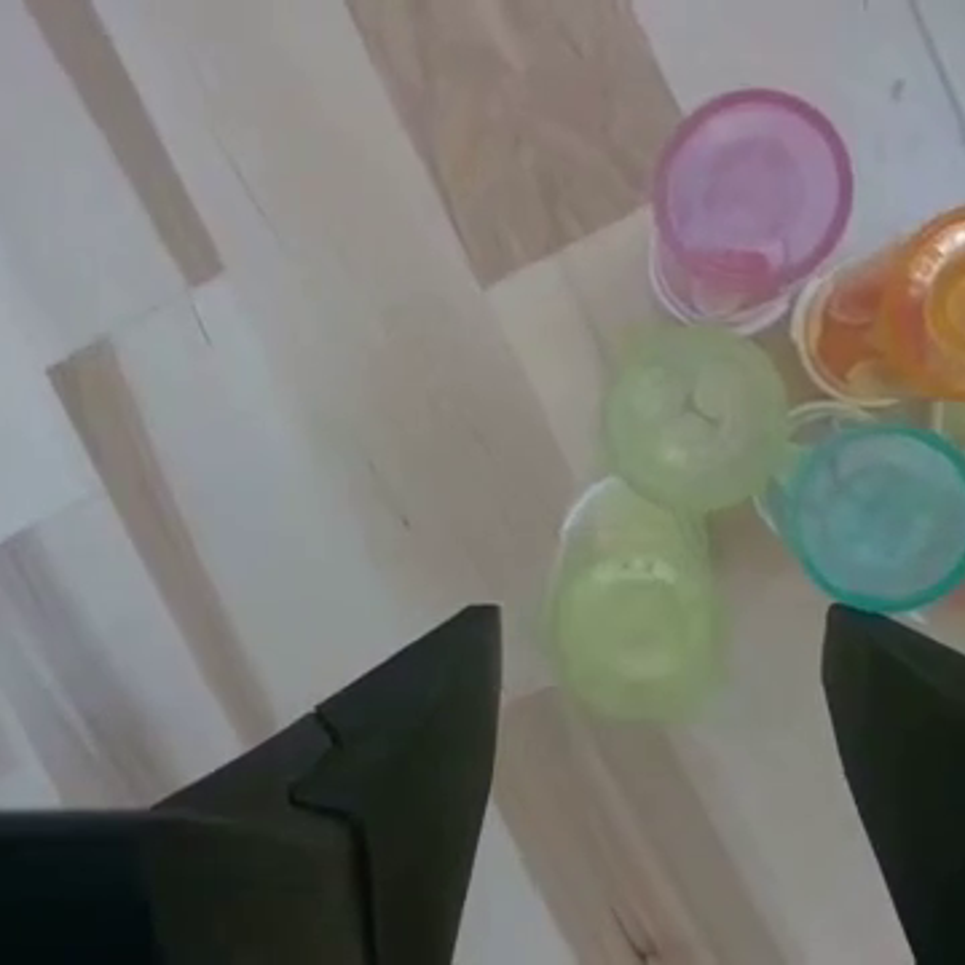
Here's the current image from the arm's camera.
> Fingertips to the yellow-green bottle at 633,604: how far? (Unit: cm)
That's about 0.6 centimetres.
